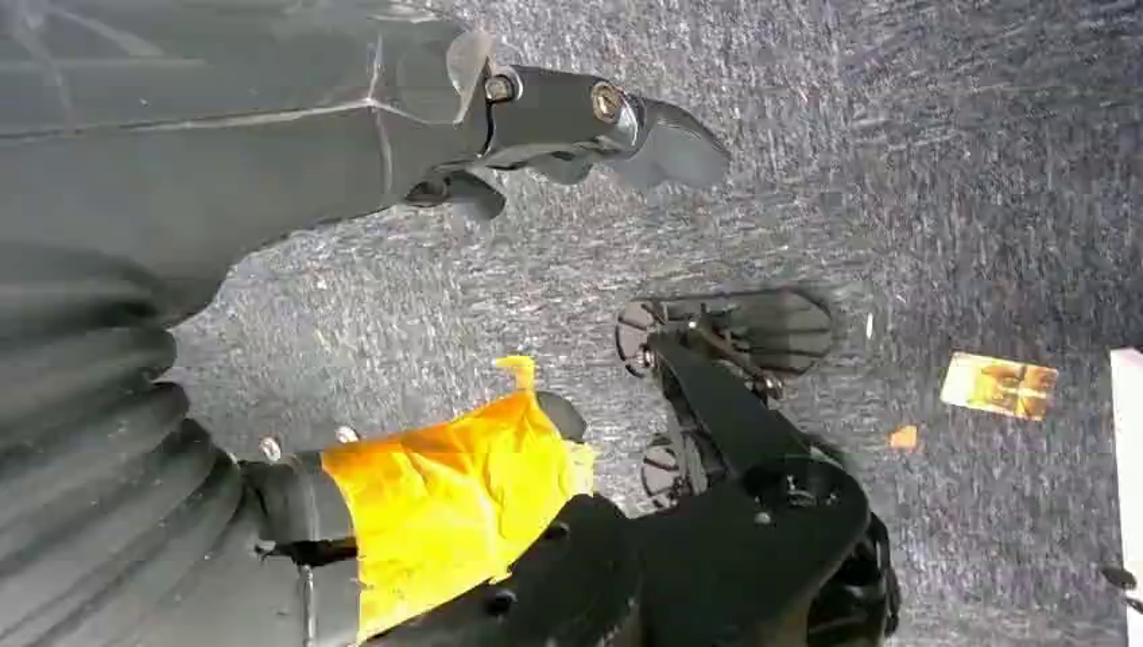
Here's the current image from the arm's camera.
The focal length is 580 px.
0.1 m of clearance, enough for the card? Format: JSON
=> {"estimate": true}
